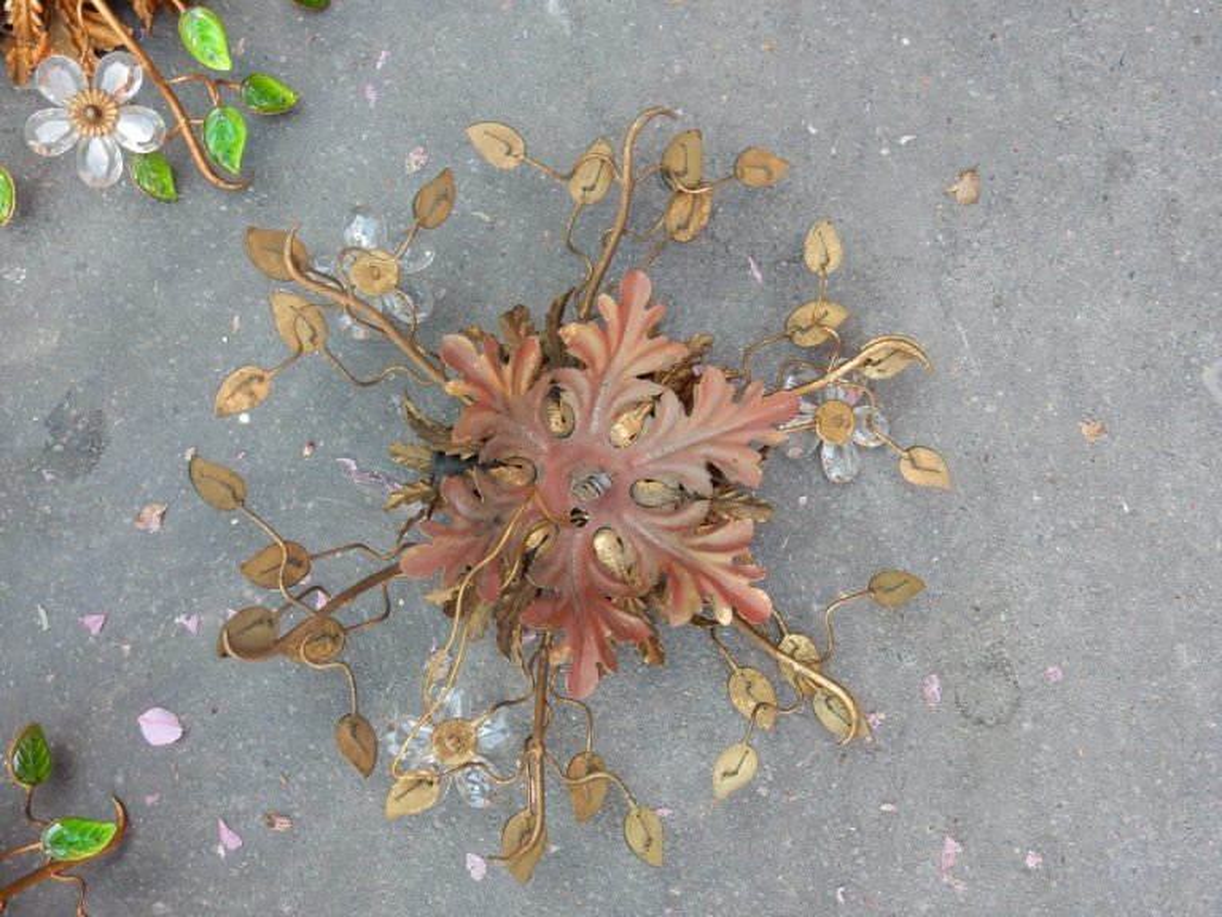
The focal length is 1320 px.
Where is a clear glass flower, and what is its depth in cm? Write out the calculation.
Pixel: (93, 115)
Edge pixels: (34, 75), (151, 152)
Apparent size = √((151 − 34)² + (152 − 75)²) = 140 px
True size ≈ 8.9 cm
Depth = focal length × true size / apparent size = 1320 × 8.9 / 140 = 83.9 cm
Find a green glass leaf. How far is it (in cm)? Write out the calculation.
Pixel: (77, 838)
Edge pixels: (43, 844), (118, 828)
Apparent size = √((118 − 43)² + (844 − 828)²) = 77 px
True size ≈ 4.8 cm
Depth = focal length × true size / apparent size = 1320 × 4.8 / 77 = 82.3 cm
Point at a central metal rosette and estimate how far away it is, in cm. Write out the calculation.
Pixel: (602, 483)
Edge pixels: (595, 683), (602, 298)
Apparent size = √((602 − 595)² + (683 − 298)²) = 385 px
True size ≈ 19.8 cm
Depth = focal length × true size / apparent size = 1320 × 19.8 / 385 = 67.9 cm
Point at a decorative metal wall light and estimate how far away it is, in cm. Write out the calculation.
Pixel: (572, 491)
Edge pixels: (387, 815), (762, 153)
Apparent size = √((762 − 387)² + (815 − 153)²) = 761 px
True size ≈ 41.8 cm
Depth = focal length × true size / apparent size = 1320 × 41.8 / 761 = 72.5 cm
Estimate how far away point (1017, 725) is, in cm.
87.9
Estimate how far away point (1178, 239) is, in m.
0.883
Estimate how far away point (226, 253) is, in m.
0.883
